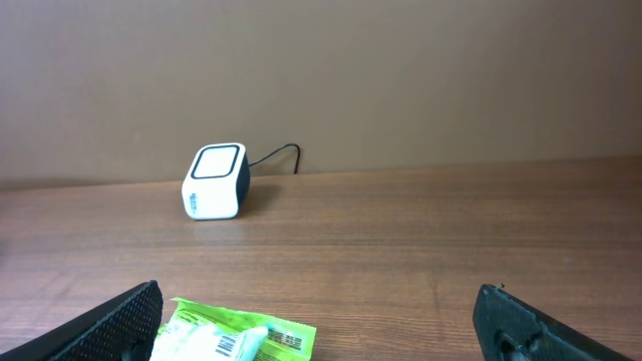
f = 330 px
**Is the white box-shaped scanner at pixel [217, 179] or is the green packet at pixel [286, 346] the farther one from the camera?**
the white box-shaped scanner

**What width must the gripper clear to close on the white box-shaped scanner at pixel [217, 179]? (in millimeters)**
103 millimeters

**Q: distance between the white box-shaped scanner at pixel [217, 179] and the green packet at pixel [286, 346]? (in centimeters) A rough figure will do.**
30 centimeters

